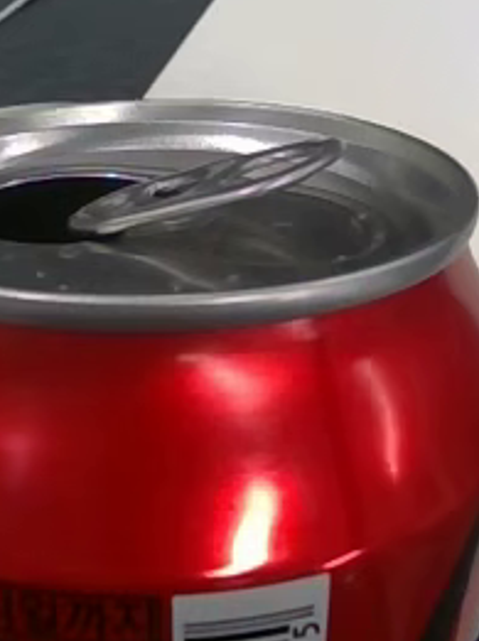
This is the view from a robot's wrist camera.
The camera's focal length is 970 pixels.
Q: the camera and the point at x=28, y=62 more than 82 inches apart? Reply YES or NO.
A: NO
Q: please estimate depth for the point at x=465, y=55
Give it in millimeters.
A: 503
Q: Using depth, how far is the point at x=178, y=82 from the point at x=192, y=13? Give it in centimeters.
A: 83.0
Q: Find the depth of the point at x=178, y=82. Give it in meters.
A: 0.476
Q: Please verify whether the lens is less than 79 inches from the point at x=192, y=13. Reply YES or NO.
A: YES
